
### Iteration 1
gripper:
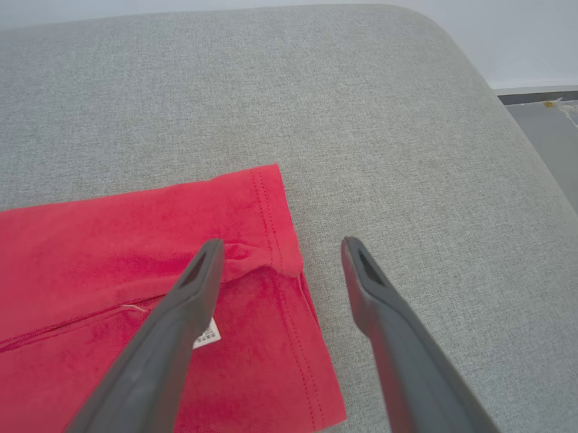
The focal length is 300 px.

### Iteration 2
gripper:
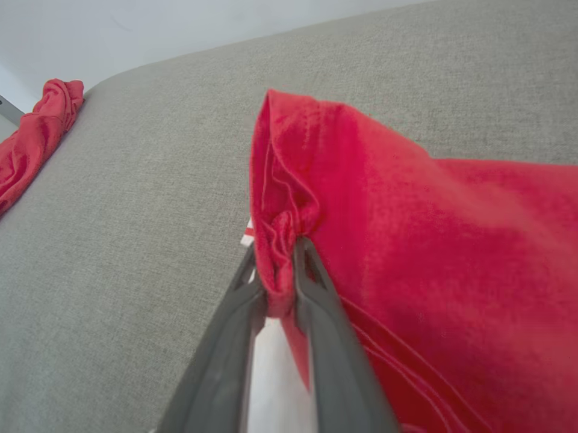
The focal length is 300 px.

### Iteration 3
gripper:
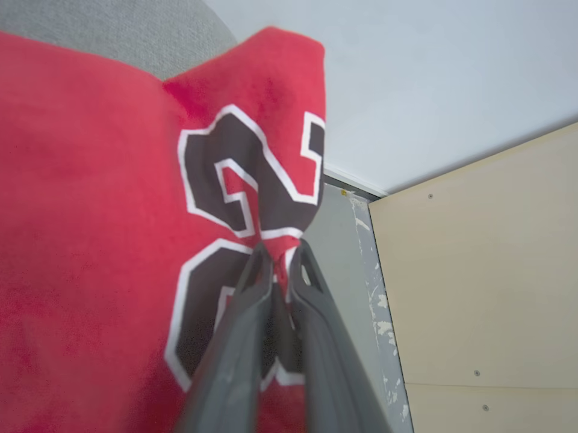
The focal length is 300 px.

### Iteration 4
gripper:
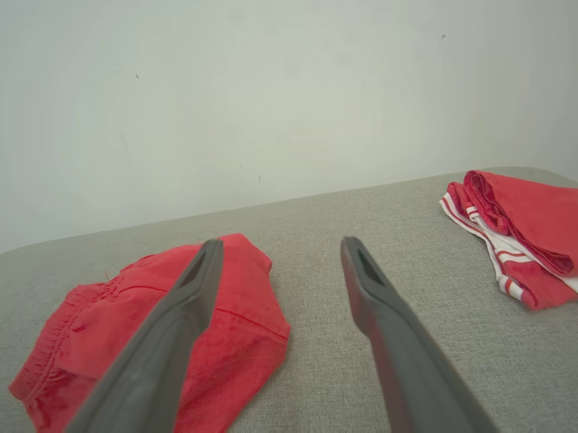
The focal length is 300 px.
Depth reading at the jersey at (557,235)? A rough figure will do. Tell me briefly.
Close to 234 millimeters.
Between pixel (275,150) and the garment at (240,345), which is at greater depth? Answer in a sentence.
Pixel (275,150) is the farther one.
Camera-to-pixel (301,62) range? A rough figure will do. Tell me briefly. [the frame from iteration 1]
Roughly 275 millimeters from the viewpoint.
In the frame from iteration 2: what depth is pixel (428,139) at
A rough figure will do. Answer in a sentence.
It's roughly 158 millimeters from the lens.
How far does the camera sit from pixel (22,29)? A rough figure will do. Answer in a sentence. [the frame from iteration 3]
I'd say 147 millimeters.
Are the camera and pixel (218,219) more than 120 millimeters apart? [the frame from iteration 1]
Yes.
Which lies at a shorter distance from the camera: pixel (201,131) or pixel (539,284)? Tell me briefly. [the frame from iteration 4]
Pixel (539,284), by the look of it.
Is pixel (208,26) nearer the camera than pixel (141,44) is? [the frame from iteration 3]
No.
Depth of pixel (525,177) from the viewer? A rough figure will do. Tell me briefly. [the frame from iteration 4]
411 millimeters, roughly.
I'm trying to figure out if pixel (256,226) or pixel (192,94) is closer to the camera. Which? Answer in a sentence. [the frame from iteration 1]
It's pixel (256,226).
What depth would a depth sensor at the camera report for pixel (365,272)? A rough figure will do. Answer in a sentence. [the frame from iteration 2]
That's 111 millimeters.
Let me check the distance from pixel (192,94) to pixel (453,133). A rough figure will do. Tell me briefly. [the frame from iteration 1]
Around 220 millimeters, point to point.
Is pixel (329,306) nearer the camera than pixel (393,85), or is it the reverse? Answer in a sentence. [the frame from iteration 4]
Pixel (329,306) is closest.
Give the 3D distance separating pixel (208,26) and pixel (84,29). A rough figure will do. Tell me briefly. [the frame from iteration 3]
Best guess: 122 millimeters.
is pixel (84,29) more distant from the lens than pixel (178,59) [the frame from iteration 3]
No.
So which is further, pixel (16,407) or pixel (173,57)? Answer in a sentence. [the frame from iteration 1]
That would be pixel (173,57).
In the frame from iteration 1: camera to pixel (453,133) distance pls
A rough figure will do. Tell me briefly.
Roughly 259 millimeters.
